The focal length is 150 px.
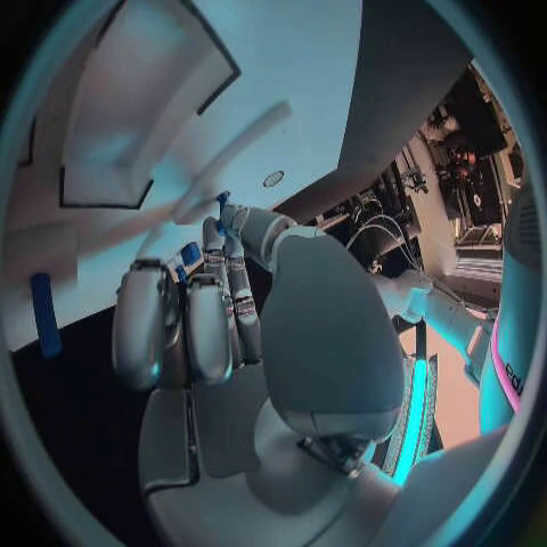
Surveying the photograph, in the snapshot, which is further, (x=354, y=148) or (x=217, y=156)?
(x=354, y=148)

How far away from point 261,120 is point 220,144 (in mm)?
26

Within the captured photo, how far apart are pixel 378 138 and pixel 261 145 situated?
0.631 feet

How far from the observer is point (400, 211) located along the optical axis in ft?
1.350

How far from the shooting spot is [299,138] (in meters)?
0.102

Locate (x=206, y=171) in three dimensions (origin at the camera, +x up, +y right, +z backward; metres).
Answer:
(0.052, -0.040, -0.085)

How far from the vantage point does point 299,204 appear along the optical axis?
0.298 m

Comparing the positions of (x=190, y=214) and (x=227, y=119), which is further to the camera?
(x=190, y=214)

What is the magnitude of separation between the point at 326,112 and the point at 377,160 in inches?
9.98

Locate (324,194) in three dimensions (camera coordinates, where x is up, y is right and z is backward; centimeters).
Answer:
(14.2, 12.4, -31.5)

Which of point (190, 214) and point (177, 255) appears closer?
point (190, 214)

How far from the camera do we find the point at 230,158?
0.086m

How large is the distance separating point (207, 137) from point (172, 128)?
27 mm

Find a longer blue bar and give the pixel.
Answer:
(45, 313)

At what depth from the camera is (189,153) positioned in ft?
0.214

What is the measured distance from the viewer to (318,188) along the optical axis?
258mm

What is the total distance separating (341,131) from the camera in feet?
0.375

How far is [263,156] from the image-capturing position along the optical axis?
0.102 m
